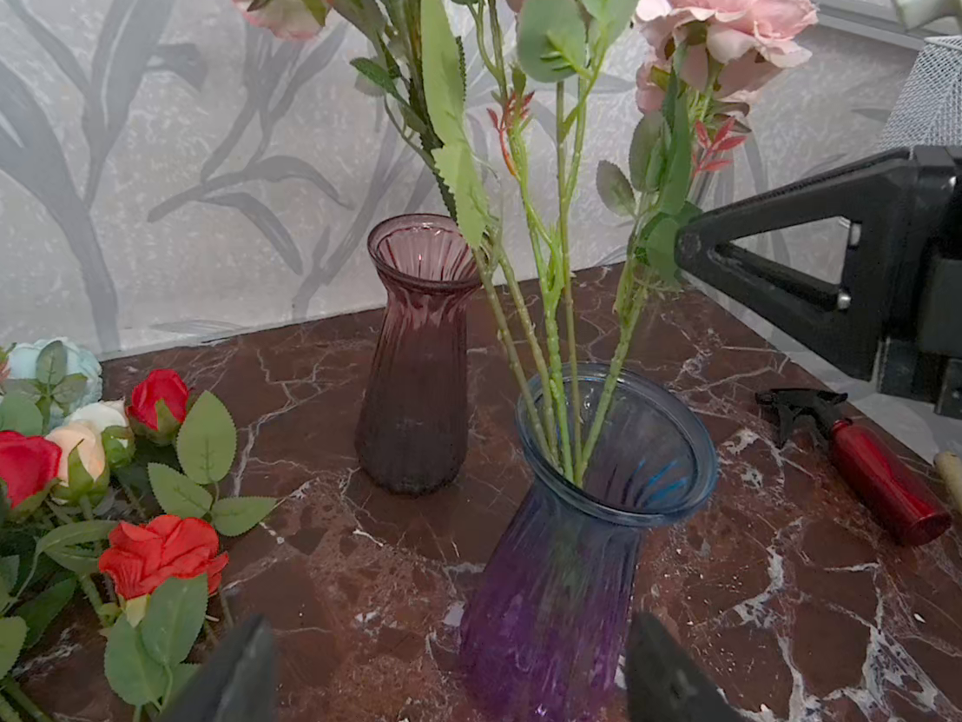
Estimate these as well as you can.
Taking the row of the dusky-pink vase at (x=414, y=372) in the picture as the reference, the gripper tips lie below it.
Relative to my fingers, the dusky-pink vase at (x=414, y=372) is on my left.
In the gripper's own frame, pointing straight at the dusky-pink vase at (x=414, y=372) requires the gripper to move down.
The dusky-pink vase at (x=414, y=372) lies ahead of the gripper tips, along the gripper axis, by 33 cm.
